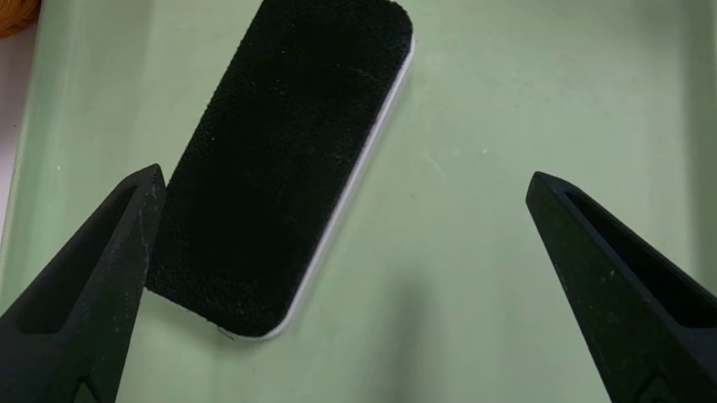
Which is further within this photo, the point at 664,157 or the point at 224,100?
the point at 664,157

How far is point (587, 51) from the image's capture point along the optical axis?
206mm

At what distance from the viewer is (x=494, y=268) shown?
19.1 centimetres

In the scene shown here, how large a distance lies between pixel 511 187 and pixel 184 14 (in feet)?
0.503

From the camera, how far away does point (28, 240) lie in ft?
0.605

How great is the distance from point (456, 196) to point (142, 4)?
0.157 m

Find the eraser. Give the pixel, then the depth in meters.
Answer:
[282,152], 0.167 meters

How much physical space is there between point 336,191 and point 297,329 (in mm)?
58

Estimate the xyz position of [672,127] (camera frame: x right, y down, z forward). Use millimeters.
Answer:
(122, -29, 202)

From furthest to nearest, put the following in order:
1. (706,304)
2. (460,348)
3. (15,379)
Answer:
(460,348) → (706,304) → (15,379)

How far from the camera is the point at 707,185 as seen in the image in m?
0.199

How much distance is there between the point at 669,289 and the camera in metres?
0.090

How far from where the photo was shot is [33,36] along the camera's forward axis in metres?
0.202

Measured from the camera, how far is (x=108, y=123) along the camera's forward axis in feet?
0.641

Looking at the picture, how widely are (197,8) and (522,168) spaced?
0.150 meters

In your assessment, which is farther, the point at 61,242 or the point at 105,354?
the point at 61,242

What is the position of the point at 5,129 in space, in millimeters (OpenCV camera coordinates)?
(-152, -31, 196)

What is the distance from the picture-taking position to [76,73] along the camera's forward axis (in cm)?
19.8
